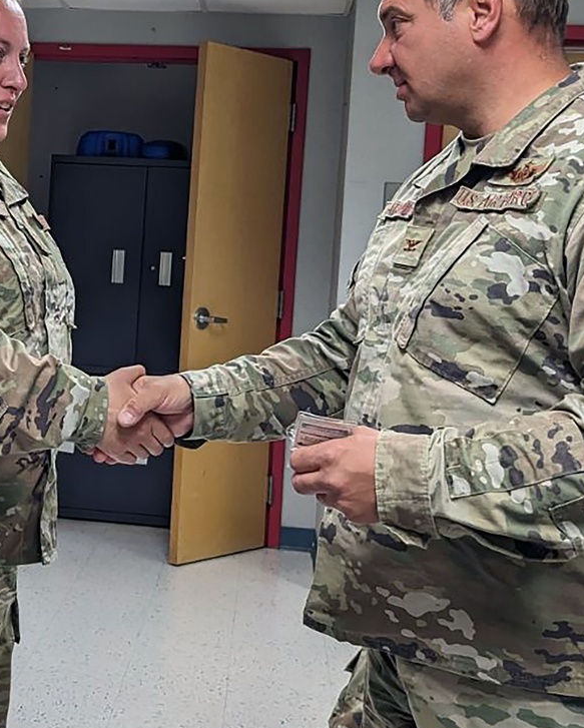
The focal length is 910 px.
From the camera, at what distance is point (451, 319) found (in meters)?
1.13

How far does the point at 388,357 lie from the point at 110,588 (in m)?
2.75

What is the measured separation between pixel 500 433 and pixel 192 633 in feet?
8.12

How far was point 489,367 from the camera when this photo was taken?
1.11 metres

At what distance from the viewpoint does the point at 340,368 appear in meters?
1.55

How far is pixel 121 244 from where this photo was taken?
14.9 feet

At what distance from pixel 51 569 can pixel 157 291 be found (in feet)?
4.87

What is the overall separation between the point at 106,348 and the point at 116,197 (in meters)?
0.76

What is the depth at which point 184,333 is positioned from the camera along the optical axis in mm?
3995

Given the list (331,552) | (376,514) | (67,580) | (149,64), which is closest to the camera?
(376,514)

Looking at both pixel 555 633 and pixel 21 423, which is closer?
pixel 555 633

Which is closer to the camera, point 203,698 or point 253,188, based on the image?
point 203,698

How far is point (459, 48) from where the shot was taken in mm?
1245

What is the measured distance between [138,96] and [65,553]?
257 cm

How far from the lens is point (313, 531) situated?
14.3ft

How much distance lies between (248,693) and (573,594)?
189cm

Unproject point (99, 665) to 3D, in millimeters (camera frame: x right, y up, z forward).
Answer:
(-613, -961, 2878)

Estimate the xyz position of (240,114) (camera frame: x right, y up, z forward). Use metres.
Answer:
(-0.23, 1.12, 4.12)

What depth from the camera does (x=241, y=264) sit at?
165 inches

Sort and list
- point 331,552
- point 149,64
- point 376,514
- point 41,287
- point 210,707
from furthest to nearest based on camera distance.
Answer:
point 149,64 → point 210,707 → point 41,287 → point 331,552 → point 376,514

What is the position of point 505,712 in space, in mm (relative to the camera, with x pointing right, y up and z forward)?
(255, -418, 1106)

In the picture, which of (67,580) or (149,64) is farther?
(149,64)

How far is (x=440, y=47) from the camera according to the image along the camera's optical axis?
1254 mm
